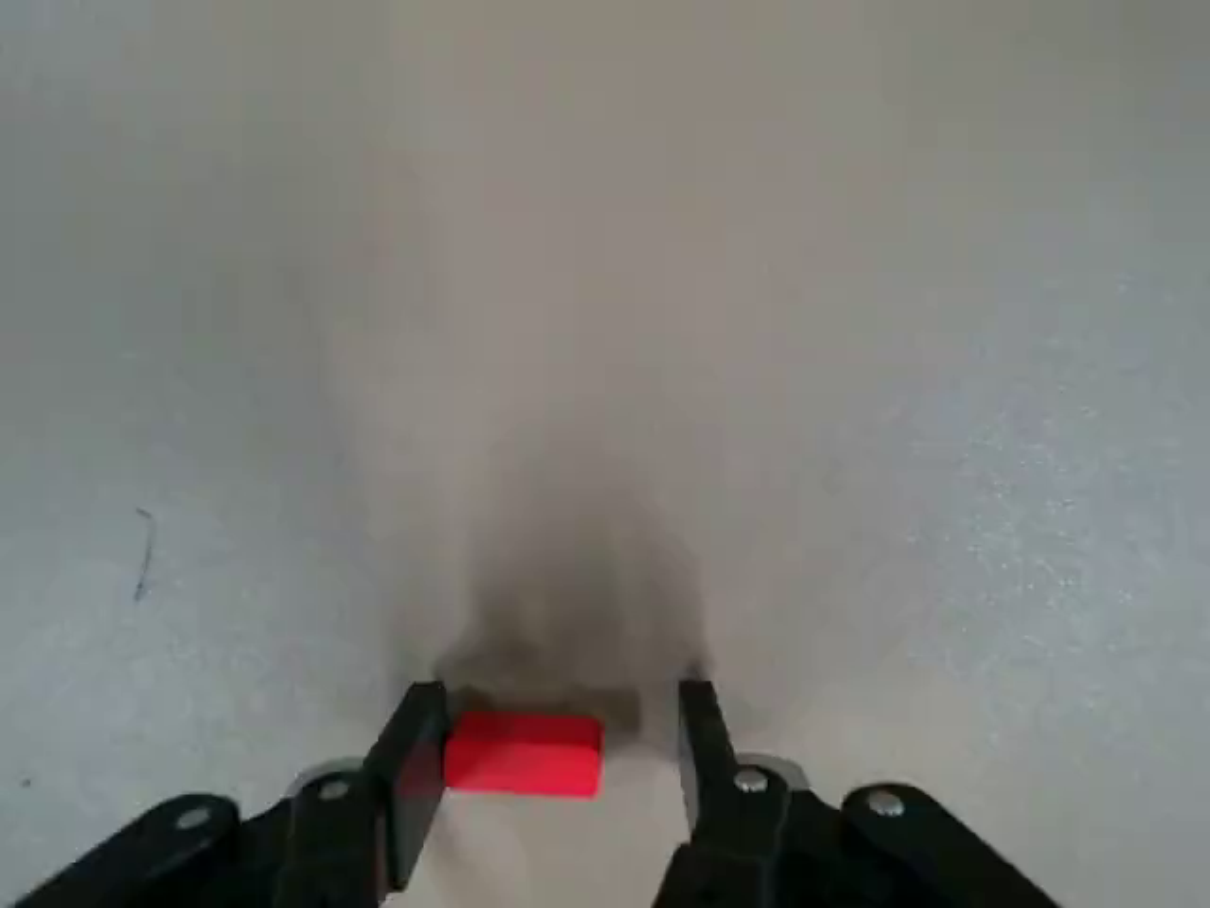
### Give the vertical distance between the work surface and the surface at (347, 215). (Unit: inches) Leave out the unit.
0.0

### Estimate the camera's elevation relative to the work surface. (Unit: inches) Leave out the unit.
5.9

